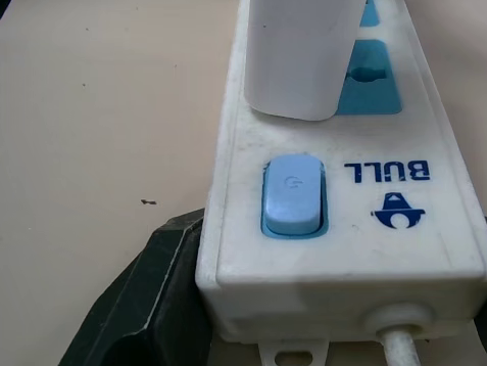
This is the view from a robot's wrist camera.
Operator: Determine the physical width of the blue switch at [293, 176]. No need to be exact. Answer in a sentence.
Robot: My estimate is 1 centimeter.
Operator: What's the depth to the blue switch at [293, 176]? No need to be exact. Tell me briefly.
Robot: Around 8 centimeters.
